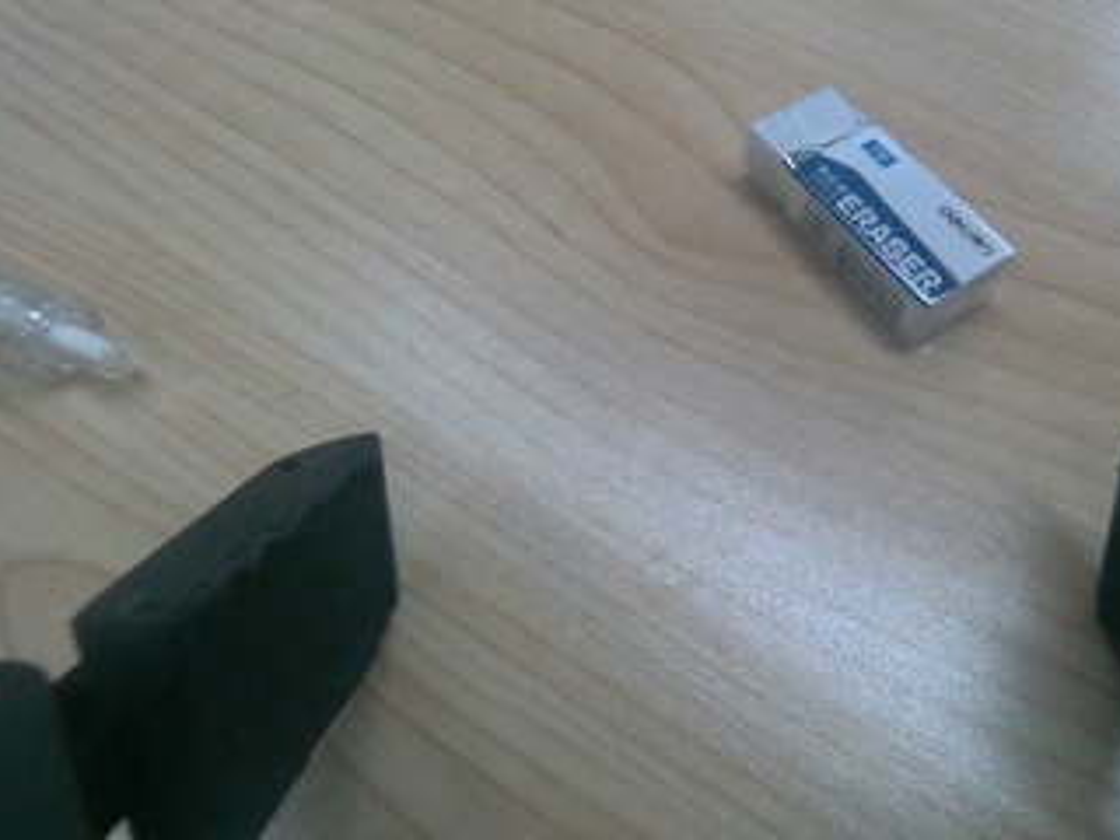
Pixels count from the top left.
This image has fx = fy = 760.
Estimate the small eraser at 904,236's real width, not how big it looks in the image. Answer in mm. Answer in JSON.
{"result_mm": 20}

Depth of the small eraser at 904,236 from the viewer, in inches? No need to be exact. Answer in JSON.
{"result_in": 4}

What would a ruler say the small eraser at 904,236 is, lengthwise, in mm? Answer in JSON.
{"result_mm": 44}

